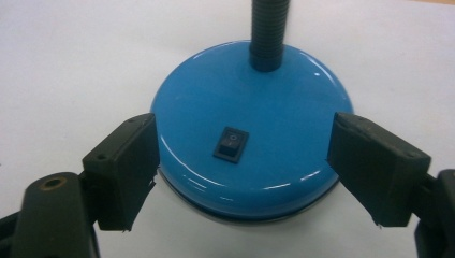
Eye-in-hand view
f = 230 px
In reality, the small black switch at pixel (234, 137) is 15 mm wide.
